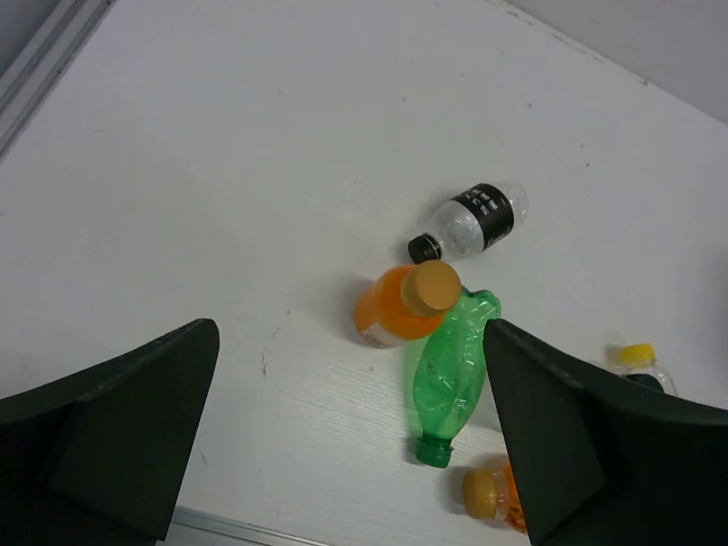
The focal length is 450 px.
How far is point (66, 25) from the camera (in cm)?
41.5
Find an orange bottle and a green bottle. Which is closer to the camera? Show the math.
Orange bottle: pixel (405, 305), depth: about 32.6 cm
Green bottle: pixel (452, 370), depth: about 37.2 cm
Compare the depths: 32.6 < 37.2
Closer to the camera: orange bottle
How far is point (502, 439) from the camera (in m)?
0.42
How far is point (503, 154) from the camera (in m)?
0.52
